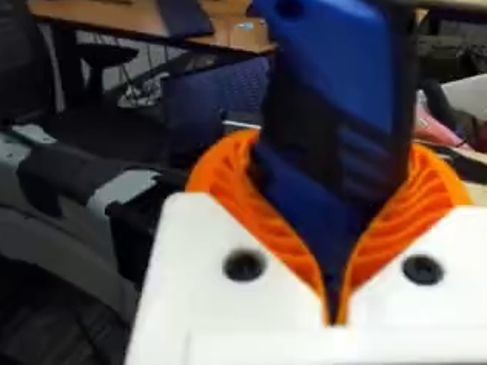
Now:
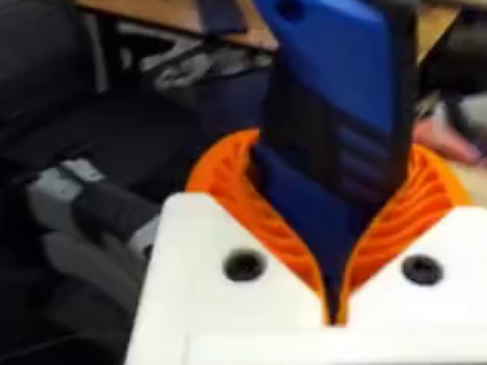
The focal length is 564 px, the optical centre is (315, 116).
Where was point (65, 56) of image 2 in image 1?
[20, 68]
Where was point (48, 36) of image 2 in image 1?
[1, 47]
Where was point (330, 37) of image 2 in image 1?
moved
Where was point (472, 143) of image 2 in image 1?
[454, 128]
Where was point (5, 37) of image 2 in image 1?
out of view
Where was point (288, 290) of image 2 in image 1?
on the gripper
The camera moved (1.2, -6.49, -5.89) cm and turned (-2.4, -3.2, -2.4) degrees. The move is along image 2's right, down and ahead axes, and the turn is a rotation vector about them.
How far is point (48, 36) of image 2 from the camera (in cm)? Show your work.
Match in image 1: (1, 47)
Lens distortion: small
Without the rotation = (1, 47) rotated by (2.4, 3.2, 2.4) degrees = (43, 13)
Parallax in y = 13 - 36 = -23 px
Pixels from centre = 13 - 116 = -103 px
Depth = (focal length * move down - pixels from centre * move ahead) / parallax = (564 * (-6.49) - (-103) * (-5.89)) / (-23) = (-3660.36 - 606.67) / (-23) = -4267.03 / (-23) = 185.5 cm
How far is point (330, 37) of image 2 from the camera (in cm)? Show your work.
Match in image 1: it moved, so can't triangulate
Depth: about 15.3 cm
